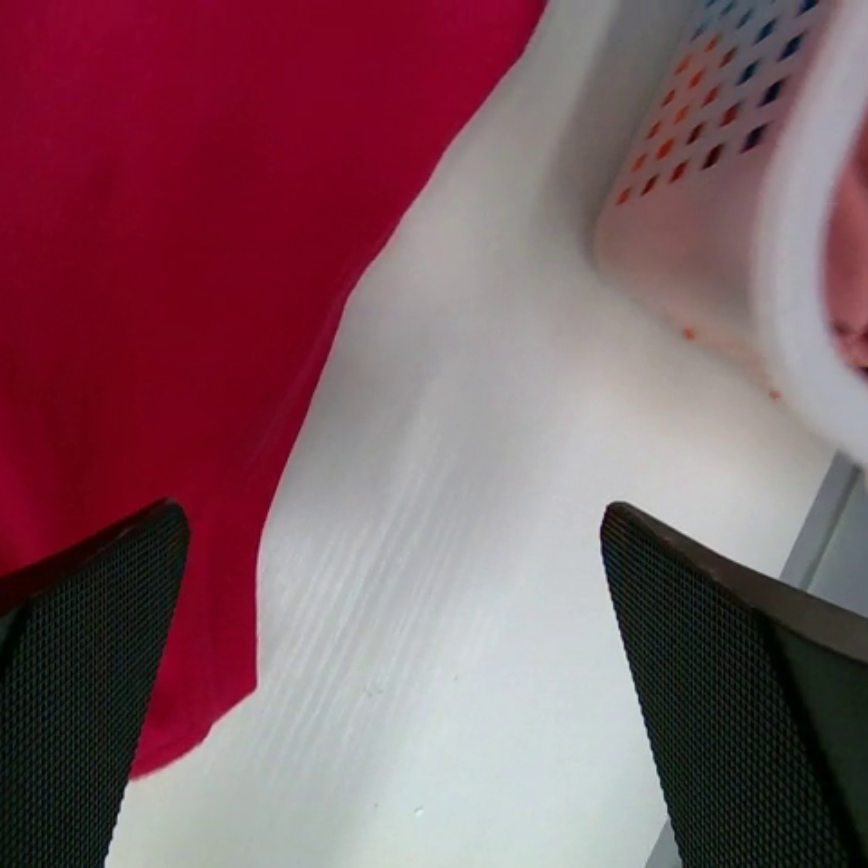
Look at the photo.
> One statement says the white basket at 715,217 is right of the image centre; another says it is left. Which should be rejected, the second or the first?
The second
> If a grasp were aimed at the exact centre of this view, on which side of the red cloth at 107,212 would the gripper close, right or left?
Right
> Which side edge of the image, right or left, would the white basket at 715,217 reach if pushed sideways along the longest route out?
Left
